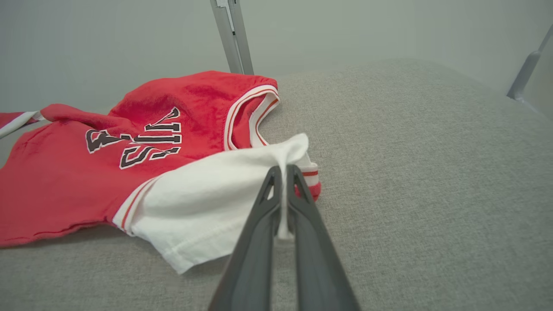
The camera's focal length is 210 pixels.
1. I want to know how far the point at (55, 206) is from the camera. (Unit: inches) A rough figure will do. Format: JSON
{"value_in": 8}
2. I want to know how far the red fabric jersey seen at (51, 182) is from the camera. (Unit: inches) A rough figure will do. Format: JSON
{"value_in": 8}
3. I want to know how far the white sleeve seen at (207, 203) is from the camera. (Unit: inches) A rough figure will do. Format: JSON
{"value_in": 5}
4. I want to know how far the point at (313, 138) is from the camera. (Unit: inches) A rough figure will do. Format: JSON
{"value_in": 10}
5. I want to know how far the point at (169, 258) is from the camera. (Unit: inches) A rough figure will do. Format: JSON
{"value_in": 5}
